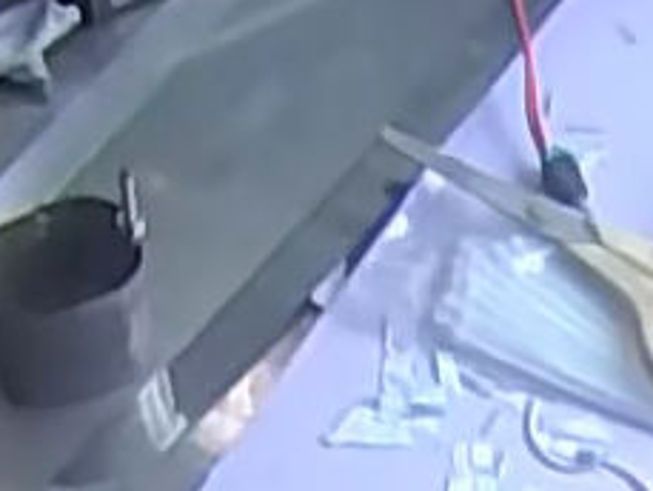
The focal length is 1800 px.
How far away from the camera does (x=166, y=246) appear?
0.725m

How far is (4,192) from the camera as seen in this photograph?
831mm

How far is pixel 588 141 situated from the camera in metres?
0.769

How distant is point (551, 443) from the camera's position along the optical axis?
66.4cm

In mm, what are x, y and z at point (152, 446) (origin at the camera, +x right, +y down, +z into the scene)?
(-69, 80, 715)

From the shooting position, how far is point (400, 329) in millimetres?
696

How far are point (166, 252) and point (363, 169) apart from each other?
9.8cm

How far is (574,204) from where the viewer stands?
73.4 cm

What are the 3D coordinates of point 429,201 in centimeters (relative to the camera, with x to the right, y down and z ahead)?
(4.2, -1.8, 73.5)

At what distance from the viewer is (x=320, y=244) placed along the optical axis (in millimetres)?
729

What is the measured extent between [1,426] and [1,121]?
0.621ft

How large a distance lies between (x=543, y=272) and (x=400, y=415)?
0.274 ft

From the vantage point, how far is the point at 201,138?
0.780 metres

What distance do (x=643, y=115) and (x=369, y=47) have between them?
0.132 meters

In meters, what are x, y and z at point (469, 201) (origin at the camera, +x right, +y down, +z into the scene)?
(0.057, -0.018, 0.726)

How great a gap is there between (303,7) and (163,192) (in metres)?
0.181

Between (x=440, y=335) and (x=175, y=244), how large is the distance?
115 mm

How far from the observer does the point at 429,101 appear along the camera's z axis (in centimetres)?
79.8
